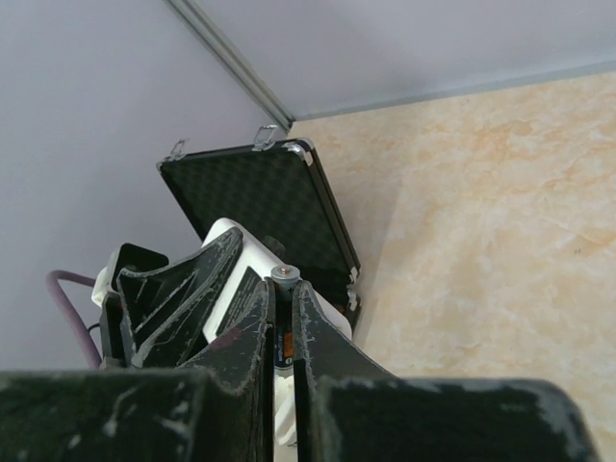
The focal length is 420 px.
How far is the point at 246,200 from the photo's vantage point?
591 mm

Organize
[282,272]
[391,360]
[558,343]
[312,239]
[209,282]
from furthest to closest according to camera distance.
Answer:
[312,239] > [391,360] > [558,343] > [209,282] > [282,272]

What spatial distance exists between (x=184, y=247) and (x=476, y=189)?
1.675ft

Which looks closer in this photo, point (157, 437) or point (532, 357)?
point (157, 437)

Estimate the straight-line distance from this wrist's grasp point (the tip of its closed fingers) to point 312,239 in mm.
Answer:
414

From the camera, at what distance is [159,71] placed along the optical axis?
2.360 ft

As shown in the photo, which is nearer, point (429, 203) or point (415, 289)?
point (415, 289)

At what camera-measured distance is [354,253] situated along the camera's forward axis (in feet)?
1.799

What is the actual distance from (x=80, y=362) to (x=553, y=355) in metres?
0.645

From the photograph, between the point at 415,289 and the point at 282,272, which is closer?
the point at 282,272

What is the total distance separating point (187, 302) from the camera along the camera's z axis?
0.201 m

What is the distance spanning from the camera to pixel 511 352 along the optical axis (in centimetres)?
44.5

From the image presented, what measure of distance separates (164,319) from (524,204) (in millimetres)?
467

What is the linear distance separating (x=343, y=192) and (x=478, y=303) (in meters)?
0.302

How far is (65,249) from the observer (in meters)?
0.614

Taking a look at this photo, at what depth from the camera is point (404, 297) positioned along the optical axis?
0.549m

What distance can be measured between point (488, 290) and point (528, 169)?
173 millimetres

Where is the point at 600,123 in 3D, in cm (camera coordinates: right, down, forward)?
(36.2, -13.3, 52.0)

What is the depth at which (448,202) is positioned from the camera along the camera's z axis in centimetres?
58.6

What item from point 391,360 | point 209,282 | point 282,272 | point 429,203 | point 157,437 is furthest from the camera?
point 429,203

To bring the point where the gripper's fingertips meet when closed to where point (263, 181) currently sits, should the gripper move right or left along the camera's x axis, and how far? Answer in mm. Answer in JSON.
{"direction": "left", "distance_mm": 51}

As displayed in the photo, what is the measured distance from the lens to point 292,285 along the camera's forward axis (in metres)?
0.137

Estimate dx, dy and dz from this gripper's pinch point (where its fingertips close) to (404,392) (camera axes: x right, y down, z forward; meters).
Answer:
(0.015, -0.008, -0.115)

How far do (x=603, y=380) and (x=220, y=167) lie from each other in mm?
491

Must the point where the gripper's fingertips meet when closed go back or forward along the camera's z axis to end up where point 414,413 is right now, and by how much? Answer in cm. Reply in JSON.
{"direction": "back", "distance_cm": 11.6}

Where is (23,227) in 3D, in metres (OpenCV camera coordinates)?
(-0.399, -0.005, 0.569)

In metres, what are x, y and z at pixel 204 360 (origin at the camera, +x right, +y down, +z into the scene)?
(-0.020, 0.025, 0.080)
